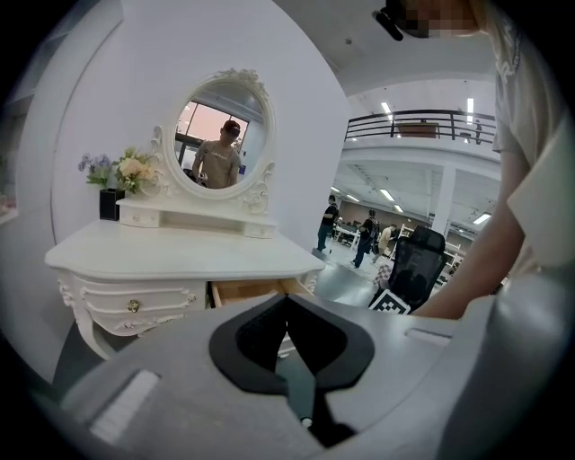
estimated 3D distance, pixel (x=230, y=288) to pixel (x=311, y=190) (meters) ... 0.878
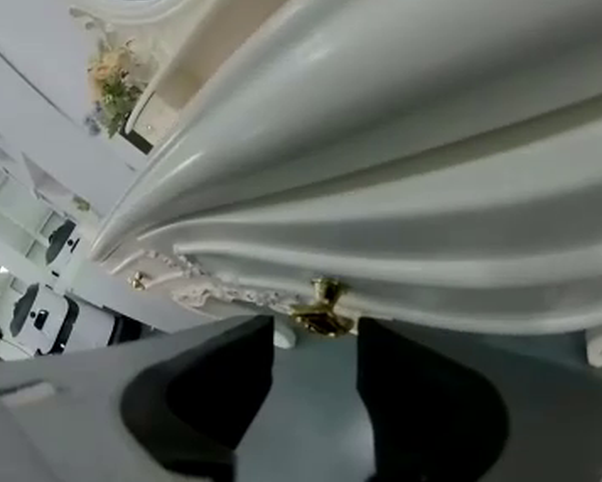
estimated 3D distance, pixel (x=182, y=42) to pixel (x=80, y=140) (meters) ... 1.027
